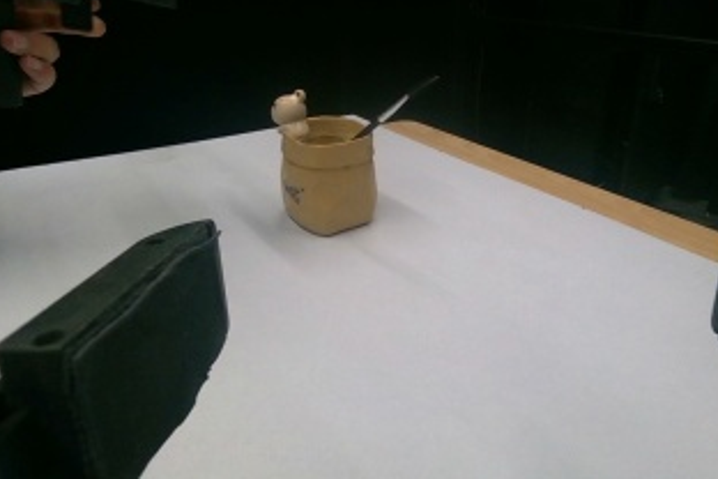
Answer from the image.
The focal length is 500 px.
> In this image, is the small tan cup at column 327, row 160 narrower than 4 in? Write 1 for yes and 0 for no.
1
